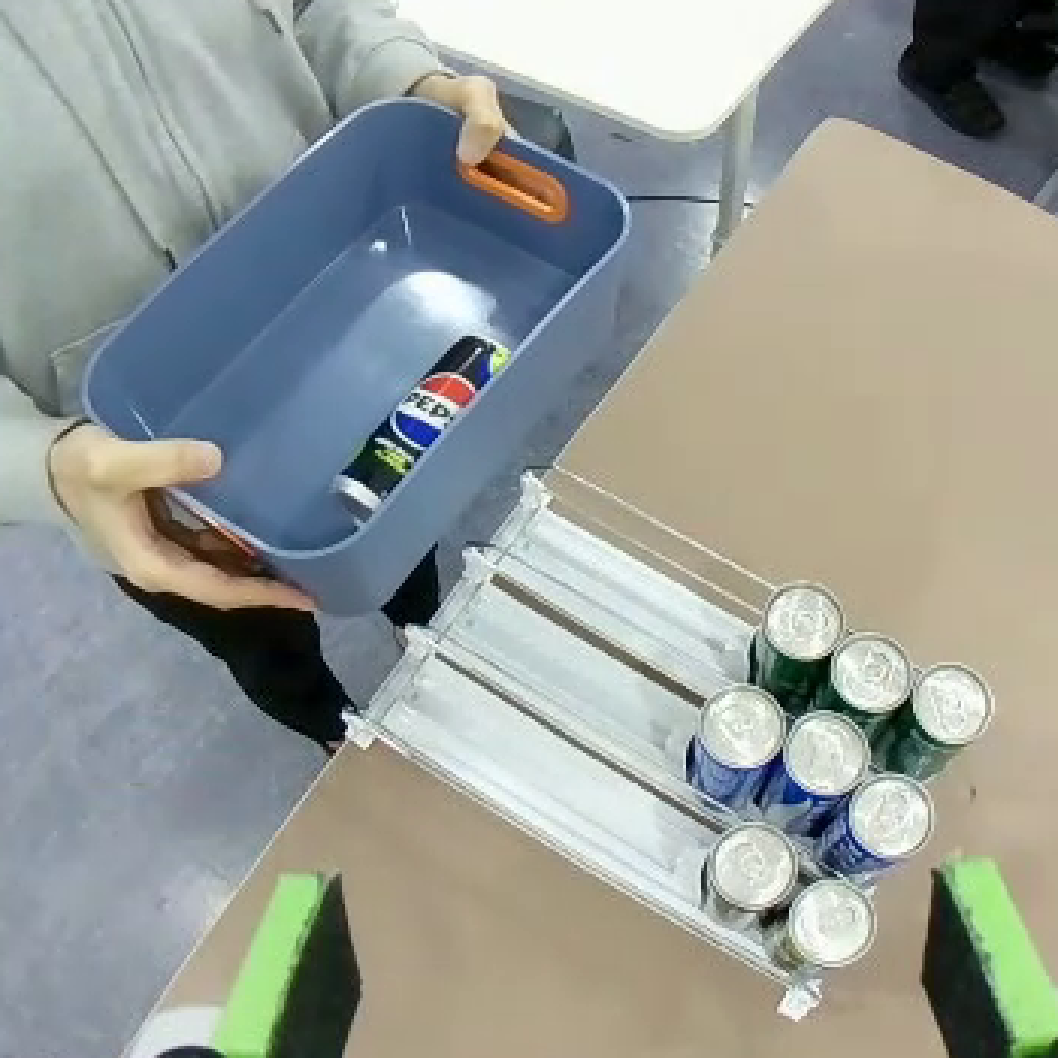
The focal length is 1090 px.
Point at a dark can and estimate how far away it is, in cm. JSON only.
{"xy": [802, 630], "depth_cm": 66.2}
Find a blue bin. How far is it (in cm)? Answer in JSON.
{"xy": [385, 252], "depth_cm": 67.2}
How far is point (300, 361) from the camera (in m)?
0.635
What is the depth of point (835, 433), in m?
0.885
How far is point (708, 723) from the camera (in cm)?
63.8
